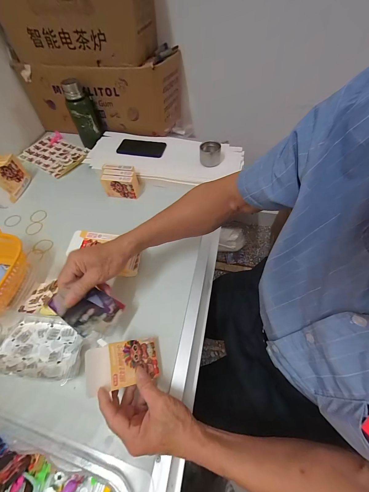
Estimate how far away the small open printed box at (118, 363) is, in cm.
36.6
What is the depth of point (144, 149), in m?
0.75
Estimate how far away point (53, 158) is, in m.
0.81
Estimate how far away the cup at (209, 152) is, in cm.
67.7
